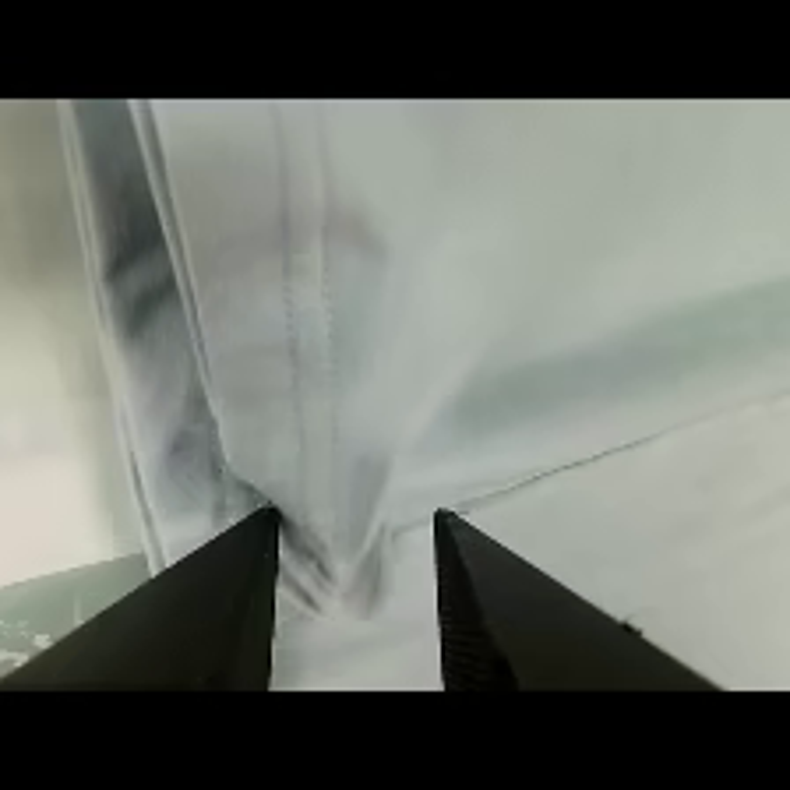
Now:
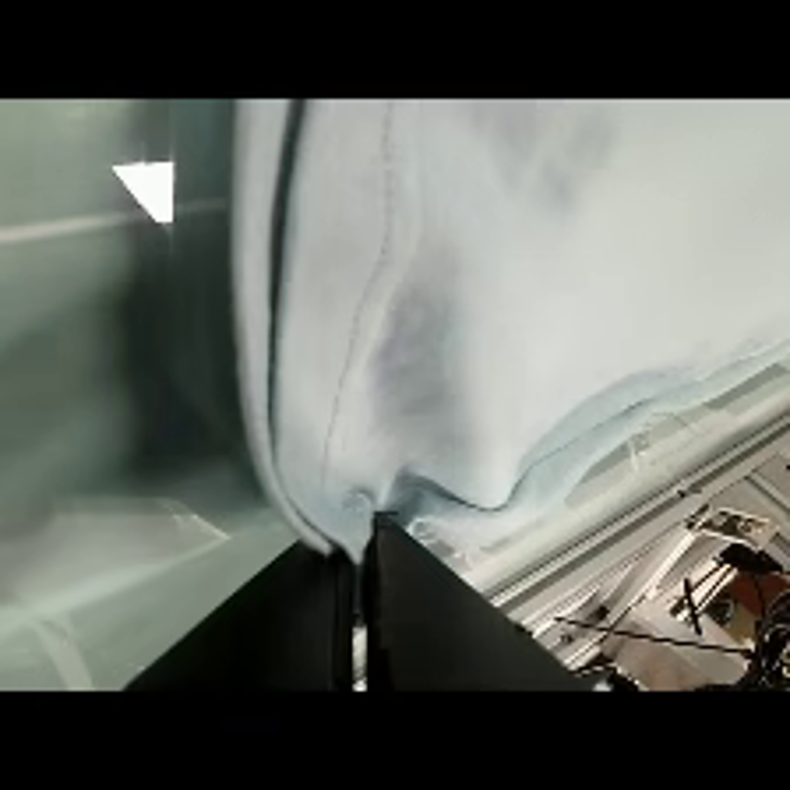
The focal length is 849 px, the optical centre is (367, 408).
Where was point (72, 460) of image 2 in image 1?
out of view
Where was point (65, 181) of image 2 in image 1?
out of view
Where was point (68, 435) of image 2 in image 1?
out of view
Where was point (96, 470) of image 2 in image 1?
out of view
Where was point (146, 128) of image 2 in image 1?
out of view
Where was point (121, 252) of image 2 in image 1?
out of view
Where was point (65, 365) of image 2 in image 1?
out of view
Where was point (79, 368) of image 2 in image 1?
out of view
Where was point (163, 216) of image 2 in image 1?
out of view
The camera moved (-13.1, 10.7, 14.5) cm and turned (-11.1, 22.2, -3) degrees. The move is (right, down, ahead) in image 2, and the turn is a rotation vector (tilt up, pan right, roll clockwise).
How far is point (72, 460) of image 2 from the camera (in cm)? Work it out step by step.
Same point in image 1: out of view, so can't triangulate
Depth by eye ≈ 11.4 cm
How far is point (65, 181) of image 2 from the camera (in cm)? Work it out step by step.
Same point in image 1: out of view, so can't triangulate
Depth by eye ≈ 8.4 cm
